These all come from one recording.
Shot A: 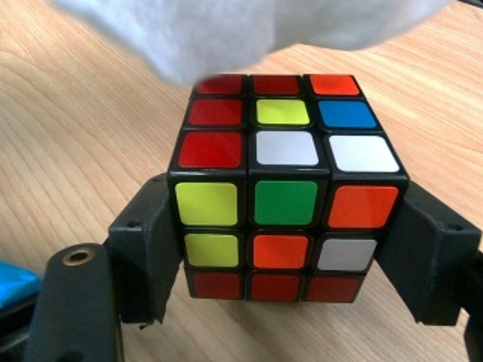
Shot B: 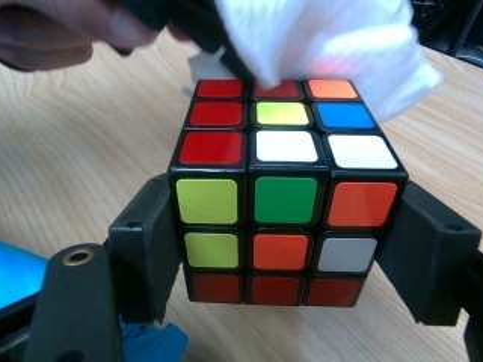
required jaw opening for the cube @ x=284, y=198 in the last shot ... 52 millimetres
